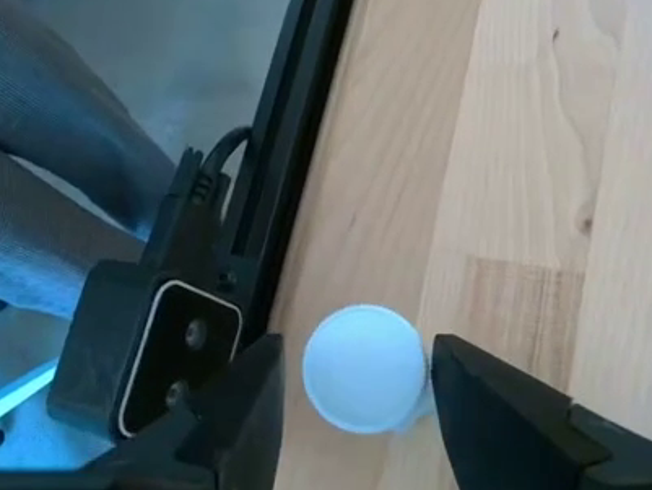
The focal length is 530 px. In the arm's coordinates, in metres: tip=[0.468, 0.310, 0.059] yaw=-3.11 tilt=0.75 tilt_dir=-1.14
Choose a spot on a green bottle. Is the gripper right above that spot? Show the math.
Green bottle: at (366, 367)
Where the gripper would land: (364, 360)
Error right in the picture ≈ 0.002 m
Error up in the picture ≈ -0.001 m
Picture right, in the arm's axes = (cos(yaw), sin(yaw)) = (cos(-3.11), sin(-3.11)) = (-1.000, -0.032)
Picture up, in the arm's axes = (-sin(yaw), cos(yaw)) = (0.032, -1.000)
Move = error right · picture right + error up · picture up = 0.002 · (-1.000, -0.032) + (-0.001) · (0.032, -1.000) = (-0.002, 0.001) m
New position = tip + move = (0.468, 0.310) + (-0.002, 0.001) = (0.466, 0.311) m
Length of the move = √((-0.002)² + 0.001²) = 0.002 m
Lined up (within 0.02 m)? 0.002 < 0.02, so yes
